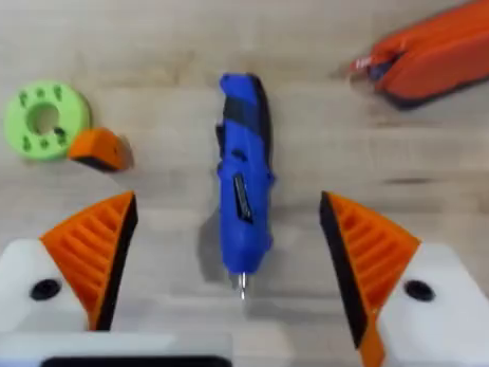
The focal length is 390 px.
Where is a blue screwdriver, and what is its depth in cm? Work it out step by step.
Pixel: (245, 128)
Endpoints: (241, 74), (249, 275)
Span in pixels = sqrt((249 - 241)**2 + (275 - 74)**2) = 201 px
True span ~ 19.8 cm
Depth = focal length * true span / span in pixels = 390 * 19.8 / 201 = 38.4 cm
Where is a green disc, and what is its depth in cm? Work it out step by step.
Pixel: (45, 95)
Endpoints: (16, 151), (70, 87)
Span in pixels = sqrt((70 - 16)**2 + (151 - 87)**2) = 84 px
True span ~ 8.8 cm
Depth = focal length * true span / span in pixels = 390 * 8.8 / 84 = 40.9 cm
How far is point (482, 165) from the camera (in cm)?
39.3
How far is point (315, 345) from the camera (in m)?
0.381
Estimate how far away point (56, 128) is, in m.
0.396
